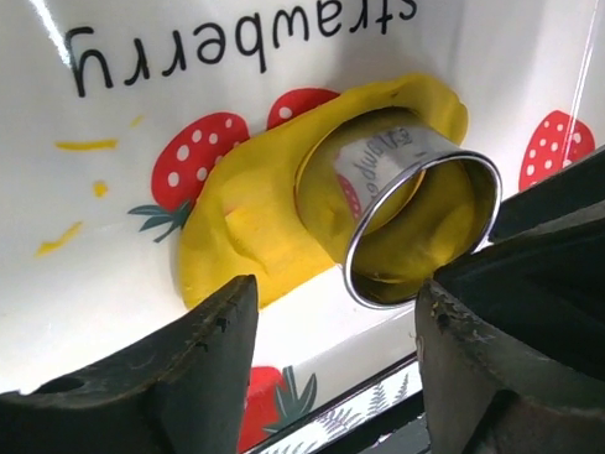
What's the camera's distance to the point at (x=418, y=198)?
19.5 centimetres.
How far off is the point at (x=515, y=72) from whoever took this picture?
21.0 centimetres.
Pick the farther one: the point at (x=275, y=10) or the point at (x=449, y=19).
The point at (x=449, y=19).
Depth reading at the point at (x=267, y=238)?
18.3 centimetres.
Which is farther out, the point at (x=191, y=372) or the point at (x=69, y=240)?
The point at (x=69, y=240).
